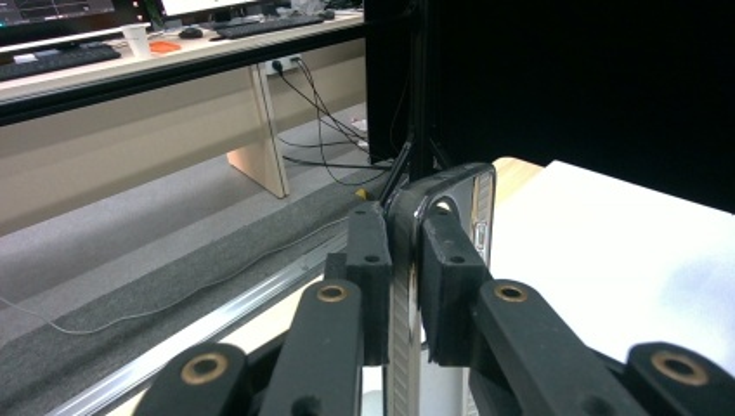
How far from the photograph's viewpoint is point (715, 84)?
87.7 centimetres

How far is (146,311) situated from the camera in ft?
4.458

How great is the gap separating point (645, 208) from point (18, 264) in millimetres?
2215

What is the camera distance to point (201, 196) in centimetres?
197.7

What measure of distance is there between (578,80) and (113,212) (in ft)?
6.956

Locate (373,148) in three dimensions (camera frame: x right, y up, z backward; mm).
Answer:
(30, 281, -1756)

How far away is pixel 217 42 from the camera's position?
1.402 metres

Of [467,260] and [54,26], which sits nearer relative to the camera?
[467,260]

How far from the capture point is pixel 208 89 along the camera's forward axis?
144.9cm

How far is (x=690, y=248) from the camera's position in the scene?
18.74 inches

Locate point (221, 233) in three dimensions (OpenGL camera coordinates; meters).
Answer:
(-0.662, -0.111, -1.705)

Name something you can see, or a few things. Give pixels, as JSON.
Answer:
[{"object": "thin case", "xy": [472, 184]}]

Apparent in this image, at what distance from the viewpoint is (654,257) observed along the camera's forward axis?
468mm

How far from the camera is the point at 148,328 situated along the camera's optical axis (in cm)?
130.0

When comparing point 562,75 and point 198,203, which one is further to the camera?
point 198,203

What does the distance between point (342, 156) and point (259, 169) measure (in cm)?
50.8

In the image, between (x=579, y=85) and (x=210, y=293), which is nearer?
(x=579, y=85)

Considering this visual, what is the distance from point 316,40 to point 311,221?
83.3cm
